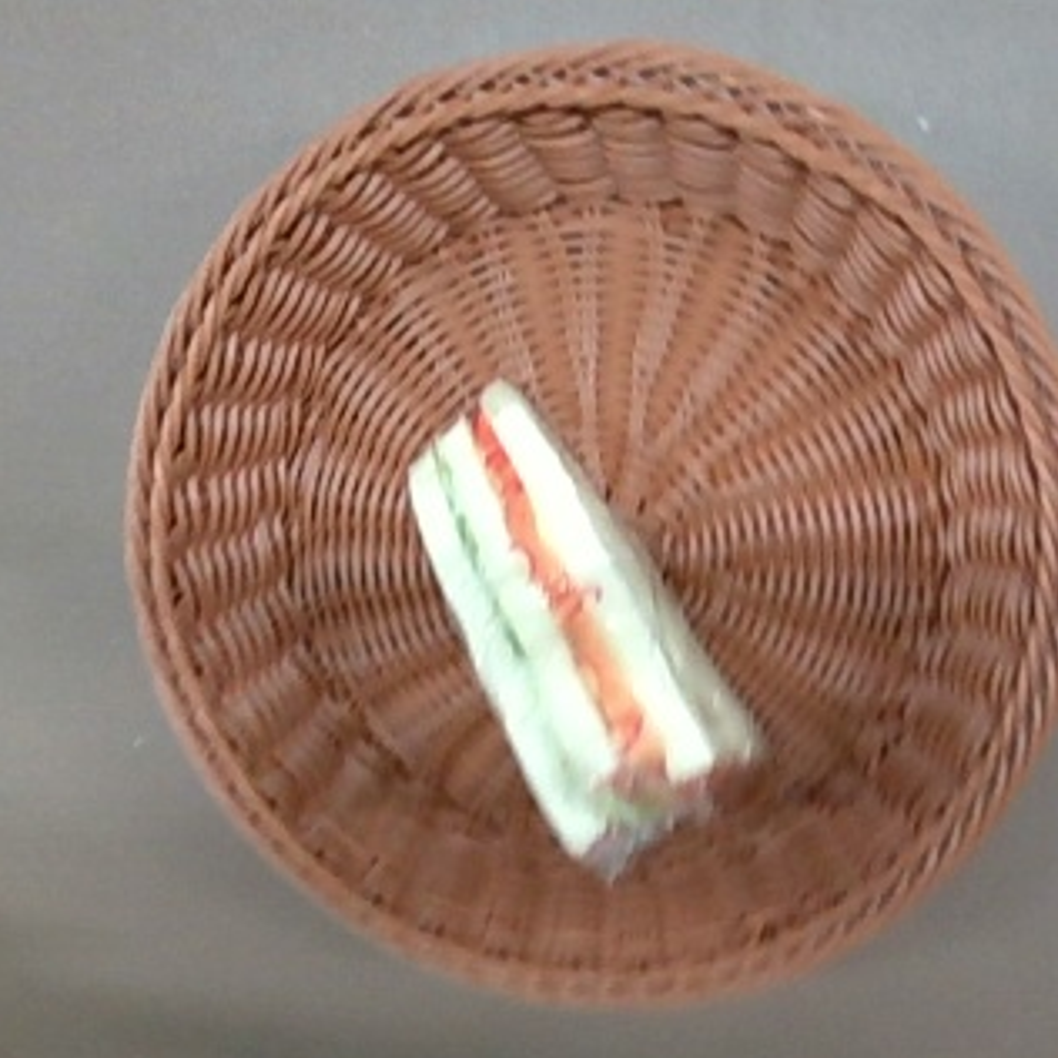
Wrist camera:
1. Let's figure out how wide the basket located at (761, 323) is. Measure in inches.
I'd put it at 11.4 inches.
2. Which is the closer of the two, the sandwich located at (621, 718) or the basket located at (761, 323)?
The sandwich is closer to the camera.
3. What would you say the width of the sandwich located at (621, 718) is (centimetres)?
Approximately 5.9 centimetres.
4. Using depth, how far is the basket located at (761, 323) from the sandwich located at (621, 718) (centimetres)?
It's about 14.7 centimetres.
